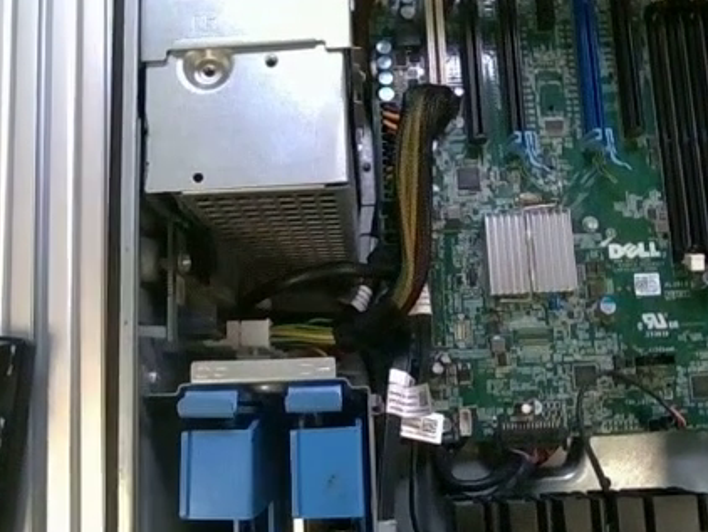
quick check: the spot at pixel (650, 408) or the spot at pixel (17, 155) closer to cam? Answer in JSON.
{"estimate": "spot at pixel (650, 408)"}
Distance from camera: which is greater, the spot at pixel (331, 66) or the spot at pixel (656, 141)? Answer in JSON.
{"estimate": "spot at pixel (656, 141)"}
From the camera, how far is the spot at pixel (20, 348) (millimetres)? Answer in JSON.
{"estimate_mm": 338}
